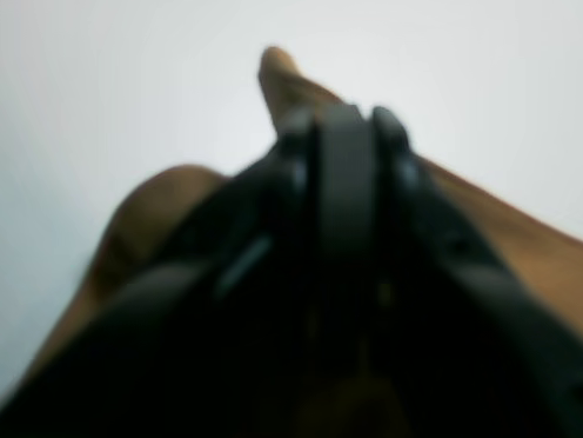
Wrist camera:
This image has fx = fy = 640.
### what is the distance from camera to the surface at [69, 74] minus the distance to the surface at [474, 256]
0.126 m

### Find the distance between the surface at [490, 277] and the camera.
0.080 m

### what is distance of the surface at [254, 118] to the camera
0.216 m

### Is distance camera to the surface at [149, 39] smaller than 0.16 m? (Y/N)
N

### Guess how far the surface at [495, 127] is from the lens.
0.230 m

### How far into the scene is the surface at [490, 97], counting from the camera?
0.235 m

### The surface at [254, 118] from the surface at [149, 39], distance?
0.046 m

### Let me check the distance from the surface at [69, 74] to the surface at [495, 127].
0.149 m

